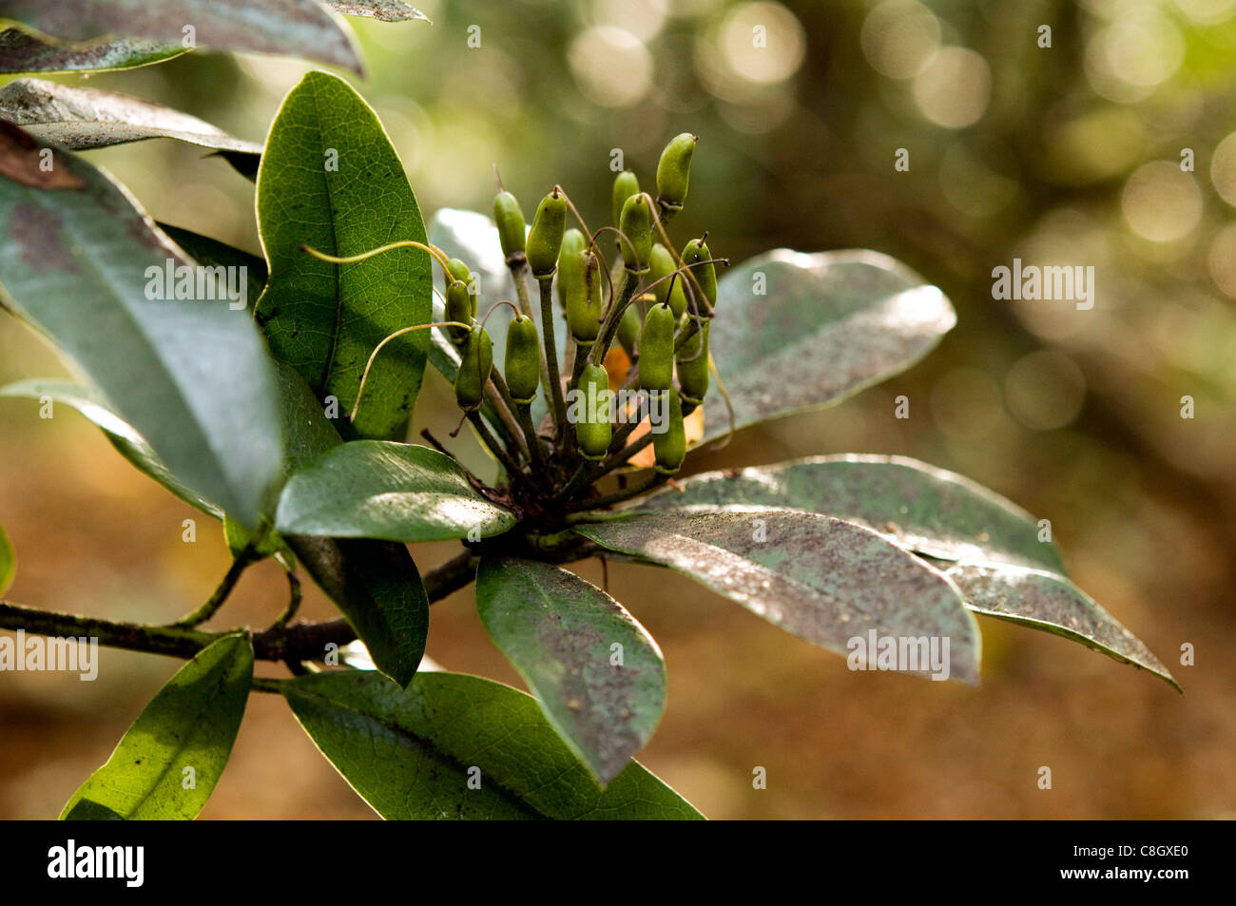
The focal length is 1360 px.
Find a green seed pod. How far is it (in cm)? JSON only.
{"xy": [593, 413], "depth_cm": 25.5}
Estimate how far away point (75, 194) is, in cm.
22.0
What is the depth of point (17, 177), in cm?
21.9
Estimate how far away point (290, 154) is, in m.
0.251
